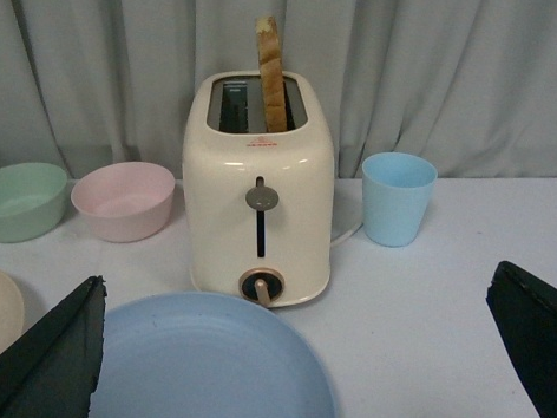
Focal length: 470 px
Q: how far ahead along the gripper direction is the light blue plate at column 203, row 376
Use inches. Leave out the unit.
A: 6.4
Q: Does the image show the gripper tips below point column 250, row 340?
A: no
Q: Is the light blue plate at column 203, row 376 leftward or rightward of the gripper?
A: left
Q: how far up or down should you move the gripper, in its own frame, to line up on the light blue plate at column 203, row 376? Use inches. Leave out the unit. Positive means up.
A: -10.0
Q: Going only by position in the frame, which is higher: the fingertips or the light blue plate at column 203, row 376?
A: the fingertips
